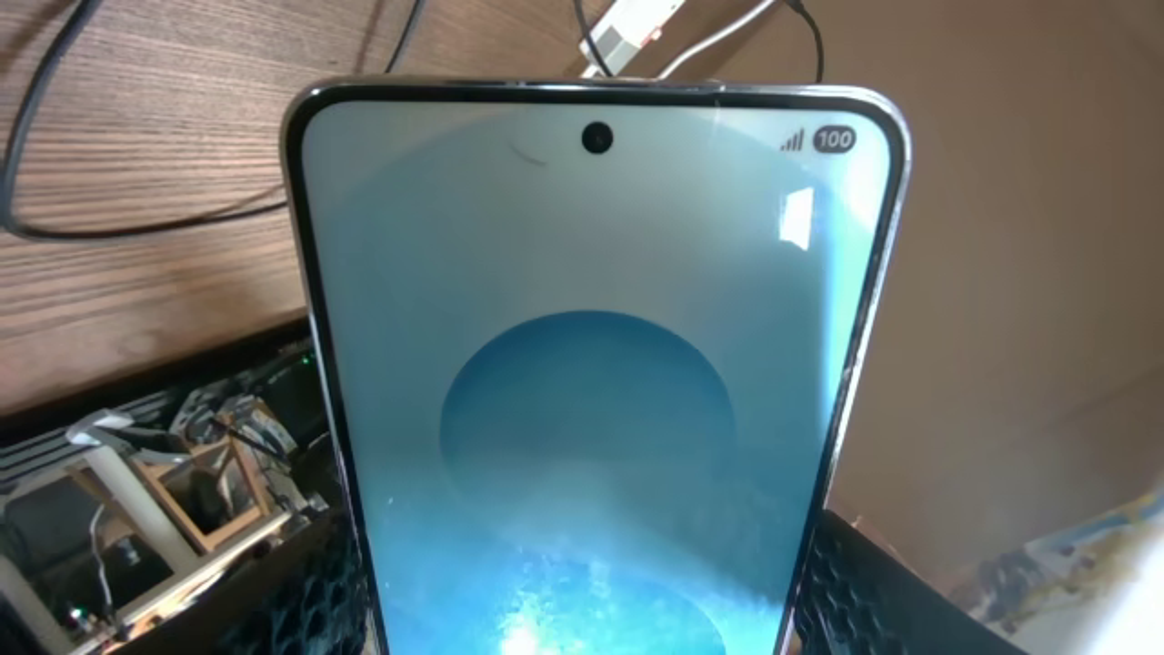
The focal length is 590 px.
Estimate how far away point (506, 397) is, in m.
0.080
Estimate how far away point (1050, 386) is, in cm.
75.2
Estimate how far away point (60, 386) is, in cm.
35.3
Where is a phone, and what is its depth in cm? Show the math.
Pixel: (595, 246)
Endpoints: (321, 366), (859, 366)
Size in the image = 859 - 321 = 538 px
Real size ≈ 7.1 cm
Distance = focal length × real size / size in the image = 590 × 7.1 / 538 = 7.8 cm
